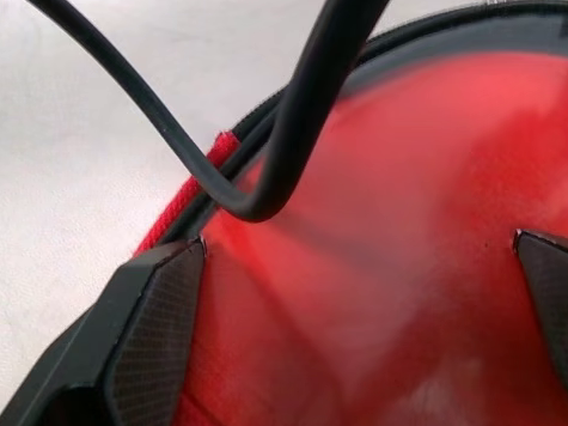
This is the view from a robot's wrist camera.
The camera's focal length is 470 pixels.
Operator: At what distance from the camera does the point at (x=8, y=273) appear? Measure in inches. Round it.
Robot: 5 inches
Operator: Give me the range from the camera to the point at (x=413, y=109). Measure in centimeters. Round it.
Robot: 12 centimeters
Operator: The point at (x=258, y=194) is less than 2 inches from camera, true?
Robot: no
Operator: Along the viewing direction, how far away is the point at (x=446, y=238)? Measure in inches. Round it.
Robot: 4 inches
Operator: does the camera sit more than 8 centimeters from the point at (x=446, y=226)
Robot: yes
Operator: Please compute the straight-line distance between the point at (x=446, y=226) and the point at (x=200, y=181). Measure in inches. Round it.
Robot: 2 inches
